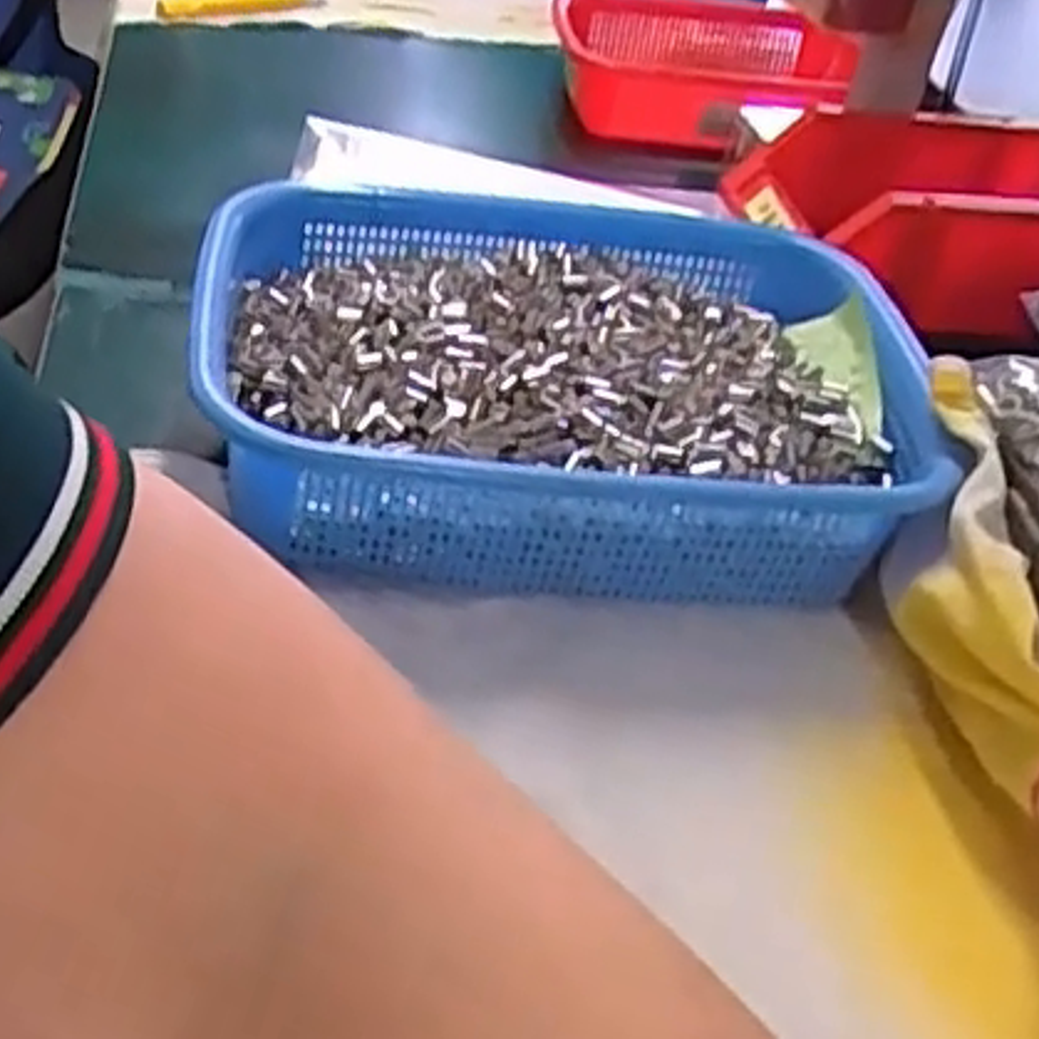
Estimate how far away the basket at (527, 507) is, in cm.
57.3
